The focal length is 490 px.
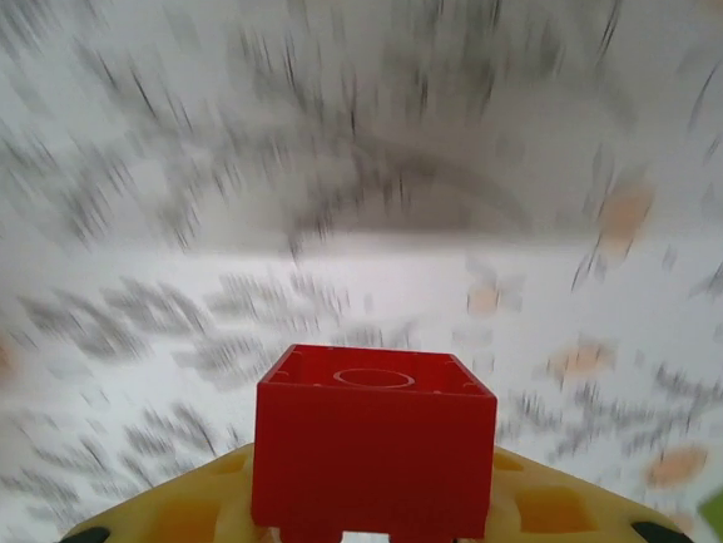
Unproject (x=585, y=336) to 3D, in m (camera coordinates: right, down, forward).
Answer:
(0.066, 0.019, 0.143)

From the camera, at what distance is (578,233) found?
0.128 metres

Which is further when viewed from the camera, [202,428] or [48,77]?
[202,428]

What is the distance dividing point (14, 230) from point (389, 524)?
115 mm

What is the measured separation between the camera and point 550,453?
166mm

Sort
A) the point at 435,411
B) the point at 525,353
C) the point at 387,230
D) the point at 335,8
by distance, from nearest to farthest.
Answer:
the point at 435,411 → the point at 335,8 → the point at 387,230 → the point at 525,353

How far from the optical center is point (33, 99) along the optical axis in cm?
10.7

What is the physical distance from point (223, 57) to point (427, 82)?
4.5 cm

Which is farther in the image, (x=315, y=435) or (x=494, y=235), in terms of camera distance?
(x=494, y=235)

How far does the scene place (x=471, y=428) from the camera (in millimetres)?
64

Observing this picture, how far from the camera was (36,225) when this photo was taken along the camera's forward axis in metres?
0.120

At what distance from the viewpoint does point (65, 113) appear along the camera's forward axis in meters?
0.109

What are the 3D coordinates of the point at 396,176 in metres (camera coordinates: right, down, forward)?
(0.008, -0.023, 0.119)

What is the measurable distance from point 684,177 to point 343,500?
4.52 inches

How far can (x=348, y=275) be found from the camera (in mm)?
130

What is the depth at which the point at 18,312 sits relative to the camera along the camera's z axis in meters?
0.131

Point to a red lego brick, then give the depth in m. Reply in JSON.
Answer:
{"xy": [375, 452], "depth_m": 0.064}

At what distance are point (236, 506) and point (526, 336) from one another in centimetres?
10.0
